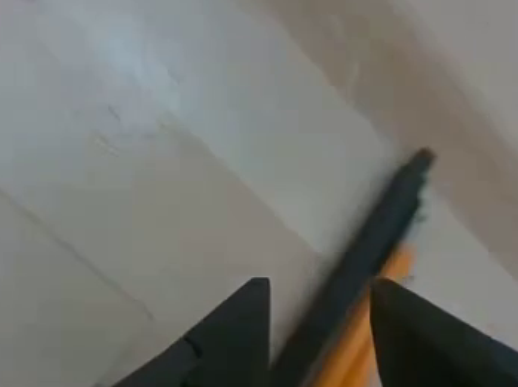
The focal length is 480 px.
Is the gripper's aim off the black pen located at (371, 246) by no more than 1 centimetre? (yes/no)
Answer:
No
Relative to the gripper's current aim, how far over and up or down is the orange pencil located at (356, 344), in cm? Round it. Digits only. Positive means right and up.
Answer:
(+1, -3)
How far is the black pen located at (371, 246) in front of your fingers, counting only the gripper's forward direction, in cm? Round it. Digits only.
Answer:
4
